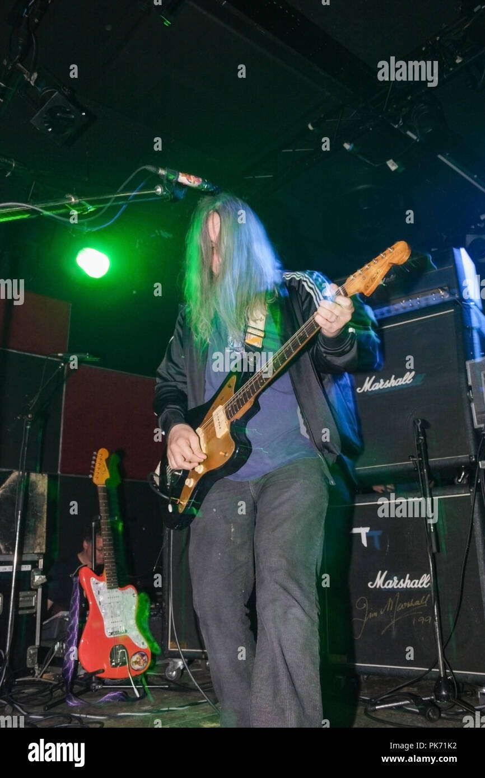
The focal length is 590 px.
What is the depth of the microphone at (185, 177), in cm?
250.6
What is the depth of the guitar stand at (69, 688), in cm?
391.2
